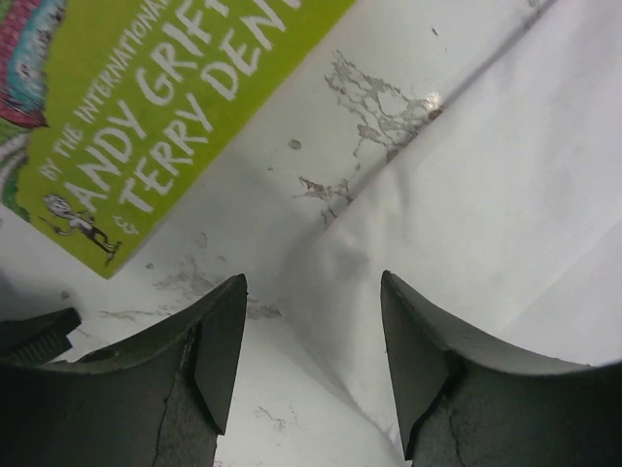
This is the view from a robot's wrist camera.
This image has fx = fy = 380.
Does point x=414, y=369 lie farther from the camera than point x=529, y=267? Answer in JSON.

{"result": false}

the depth at point x=401, y=413 in centimeters? Answer in JSON.

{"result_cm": 11.1}

From this vantage point, how far off is point x=224, y=267 in centimeters? Answer in JSON.

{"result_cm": 16.3}

farther from camera: point x=175, y=293 than point x=424, y=317? Answer in JSON.

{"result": true}

Camera-to-point x=336, y=52 range in centimeters? Answer in JSON.

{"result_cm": 14.0}

